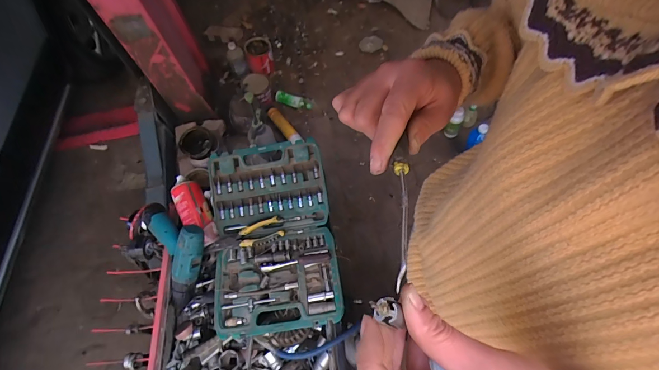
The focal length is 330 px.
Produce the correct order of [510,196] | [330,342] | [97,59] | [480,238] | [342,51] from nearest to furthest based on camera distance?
[510,196] → [480,238] → [330,342] → [97,59] → [342,51]

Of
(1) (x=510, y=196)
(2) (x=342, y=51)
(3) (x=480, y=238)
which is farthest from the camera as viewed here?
(2) (x=342, y=51)

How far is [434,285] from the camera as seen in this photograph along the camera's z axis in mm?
383

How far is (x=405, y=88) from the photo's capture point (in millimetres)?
238

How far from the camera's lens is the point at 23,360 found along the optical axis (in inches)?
47.41

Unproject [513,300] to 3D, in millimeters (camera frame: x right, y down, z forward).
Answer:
(140, 88, 249)

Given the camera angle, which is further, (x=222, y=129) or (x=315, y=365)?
(x=222, y=129)

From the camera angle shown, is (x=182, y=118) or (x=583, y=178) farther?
(x=182, y=118)

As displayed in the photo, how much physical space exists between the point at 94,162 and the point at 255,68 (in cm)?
86.6

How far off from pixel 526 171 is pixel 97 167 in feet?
5.60

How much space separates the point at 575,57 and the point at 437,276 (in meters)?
0.25

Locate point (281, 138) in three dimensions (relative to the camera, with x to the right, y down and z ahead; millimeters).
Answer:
(-215, -210, 1470)

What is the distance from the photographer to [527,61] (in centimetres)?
27.5

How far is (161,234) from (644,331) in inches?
28.20

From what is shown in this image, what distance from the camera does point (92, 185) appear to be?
144.0cm

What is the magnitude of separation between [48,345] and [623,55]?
5.927 feet

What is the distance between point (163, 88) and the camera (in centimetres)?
130.9

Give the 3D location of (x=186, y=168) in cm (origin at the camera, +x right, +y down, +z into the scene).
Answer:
(-59.7, -6.9, 136.8)

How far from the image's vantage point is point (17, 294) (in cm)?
125.6

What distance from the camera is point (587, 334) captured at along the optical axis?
19.2 cm

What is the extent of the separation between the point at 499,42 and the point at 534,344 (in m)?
0.28

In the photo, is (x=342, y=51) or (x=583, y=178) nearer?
(x=583, y=178)

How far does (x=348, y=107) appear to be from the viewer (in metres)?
0.26
